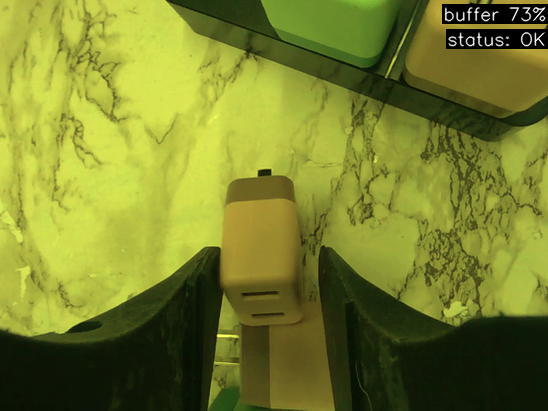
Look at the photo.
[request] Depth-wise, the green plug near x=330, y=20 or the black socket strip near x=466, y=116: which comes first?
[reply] the green plug
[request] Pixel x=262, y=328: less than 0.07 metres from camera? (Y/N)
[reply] N
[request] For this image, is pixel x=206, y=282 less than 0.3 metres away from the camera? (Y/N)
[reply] Y
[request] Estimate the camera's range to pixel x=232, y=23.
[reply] 0.147 metres
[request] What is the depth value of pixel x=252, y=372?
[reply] 0.153 metres
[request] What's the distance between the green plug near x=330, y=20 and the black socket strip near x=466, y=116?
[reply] 0.065 metres
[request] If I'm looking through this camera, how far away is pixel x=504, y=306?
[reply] 0.155 metres
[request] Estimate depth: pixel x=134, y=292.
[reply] 0.194 metres
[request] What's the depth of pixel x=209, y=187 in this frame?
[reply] 0.183 metres
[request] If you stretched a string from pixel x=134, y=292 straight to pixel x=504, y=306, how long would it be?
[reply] 0.176 metres
